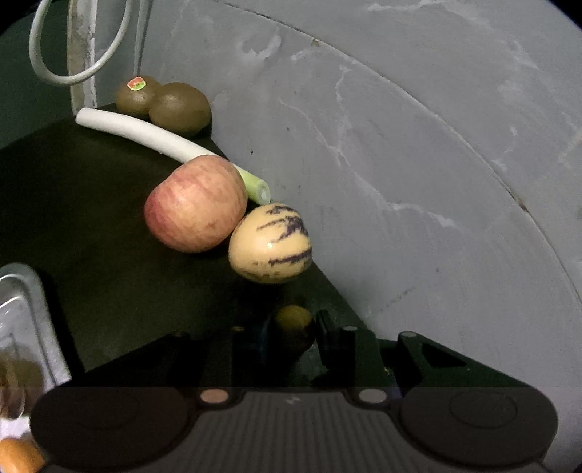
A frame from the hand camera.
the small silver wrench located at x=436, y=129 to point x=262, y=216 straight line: not in the image
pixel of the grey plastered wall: x=400, y=163
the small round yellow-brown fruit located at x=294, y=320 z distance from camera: 5.2 inches
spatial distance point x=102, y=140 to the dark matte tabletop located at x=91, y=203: 3.4 inches
